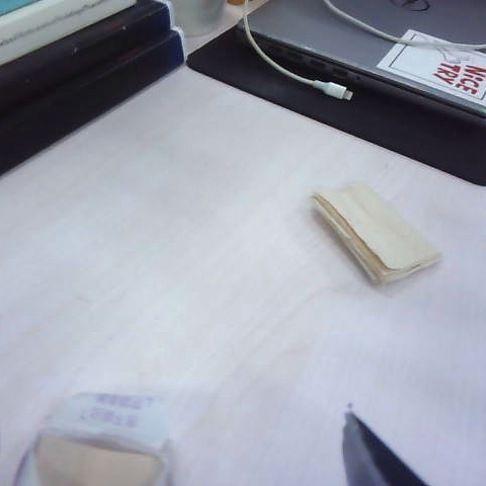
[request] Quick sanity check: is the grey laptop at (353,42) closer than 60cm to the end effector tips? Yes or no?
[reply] Yes.
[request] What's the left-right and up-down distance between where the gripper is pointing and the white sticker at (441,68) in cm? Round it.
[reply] Shift 20cm to the right and 2cm up.
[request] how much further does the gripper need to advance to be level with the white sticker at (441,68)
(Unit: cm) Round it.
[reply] Roughly 34cm ahead of the tips.
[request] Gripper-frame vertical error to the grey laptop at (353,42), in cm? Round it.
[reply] Shift 4cm up.
